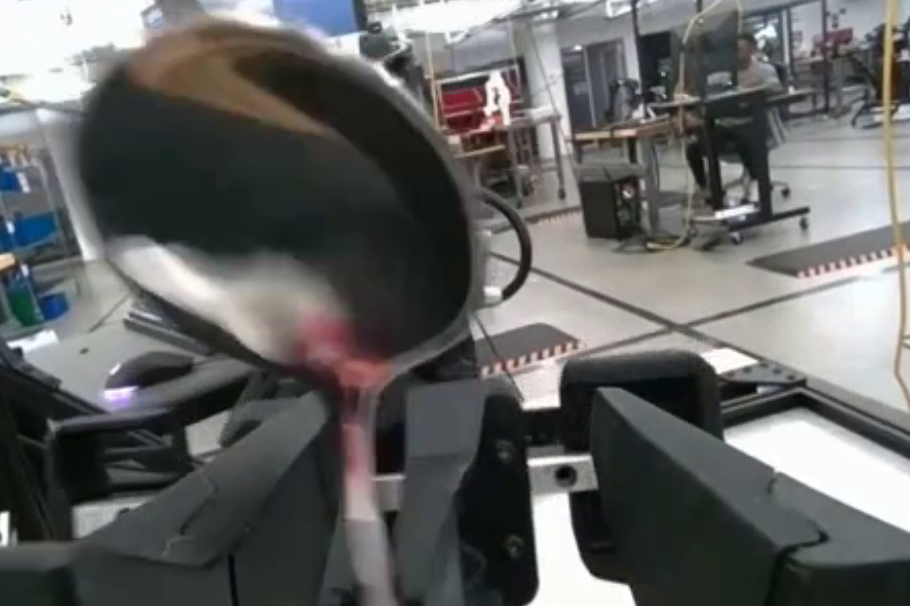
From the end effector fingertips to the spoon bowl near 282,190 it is 5.0 centimeters.
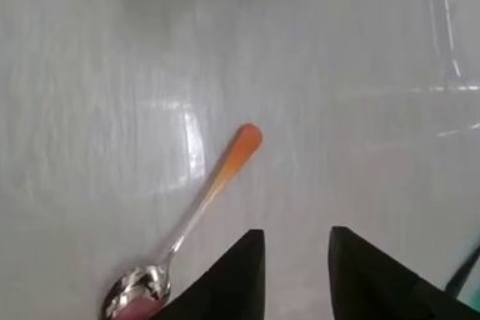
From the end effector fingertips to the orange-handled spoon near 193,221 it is 17.3 centimeters.
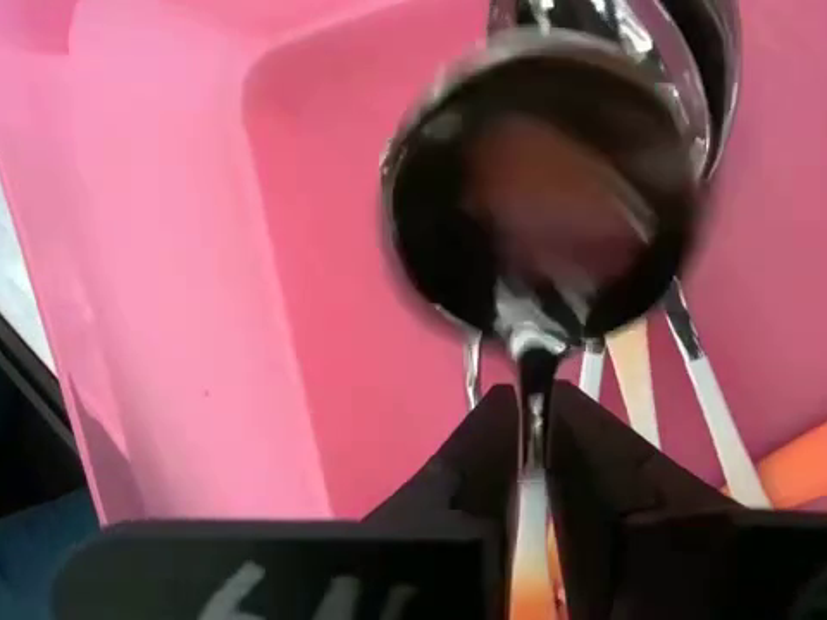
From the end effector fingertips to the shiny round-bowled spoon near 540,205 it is 4.6 centimeters.
